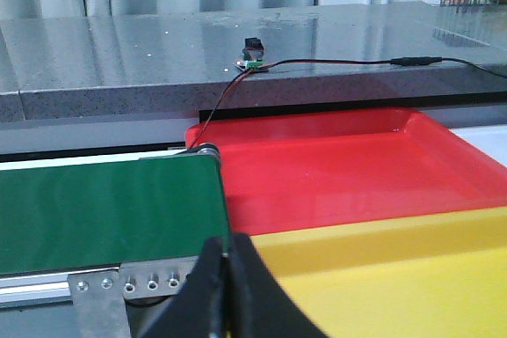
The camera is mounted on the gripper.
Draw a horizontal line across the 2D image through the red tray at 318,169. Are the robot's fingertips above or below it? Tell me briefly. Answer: The robot's fingertips appear below the red tray at 318,169 in the 2D image.
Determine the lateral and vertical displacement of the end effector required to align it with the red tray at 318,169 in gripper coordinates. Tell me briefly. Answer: You'd move 11.1 cm right and 13.6 cm down.
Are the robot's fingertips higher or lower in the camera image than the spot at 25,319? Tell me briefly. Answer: In the camera image, the robot's fingertips appear higher than the spot at 25,319.
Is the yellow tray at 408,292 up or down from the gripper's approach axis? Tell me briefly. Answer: Shift down.
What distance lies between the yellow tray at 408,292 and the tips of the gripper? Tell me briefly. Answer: It measures 28.2 cm.
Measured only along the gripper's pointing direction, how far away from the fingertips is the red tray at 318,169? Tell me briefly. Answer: 39.2 cm or so.
